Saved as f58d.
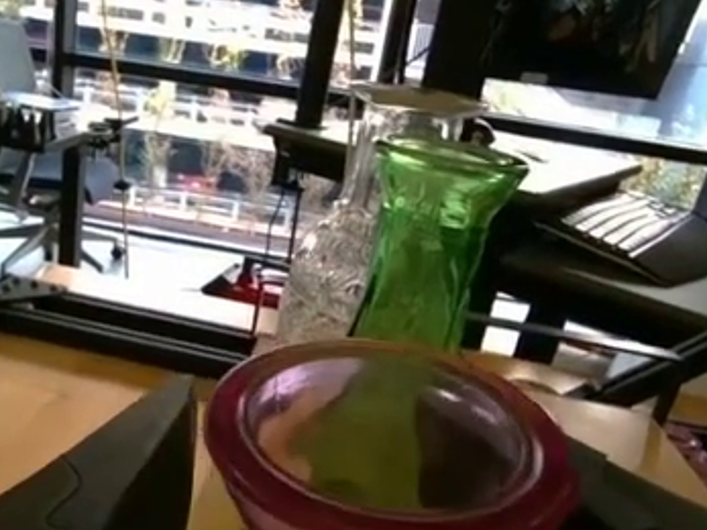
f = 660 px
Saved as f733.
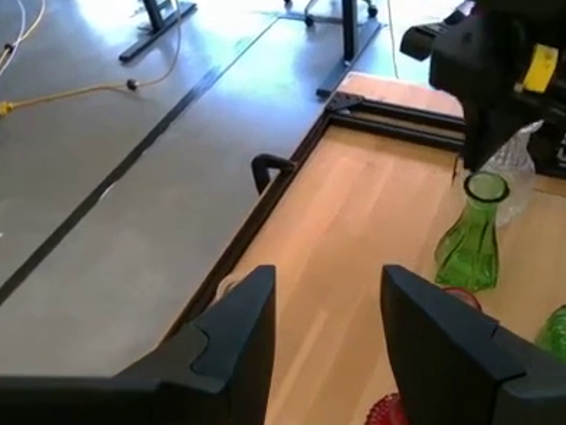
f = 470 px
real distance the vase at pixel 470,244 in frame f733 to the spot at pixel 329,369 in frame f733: 0.25 m
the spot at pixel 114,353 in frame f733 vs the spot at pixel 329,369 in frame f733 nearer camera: The spot at pixel 329,369 in frame f733
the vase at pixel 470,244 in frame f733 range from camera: 0.44 m
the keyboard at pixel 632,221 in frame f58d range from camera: 1.03 m
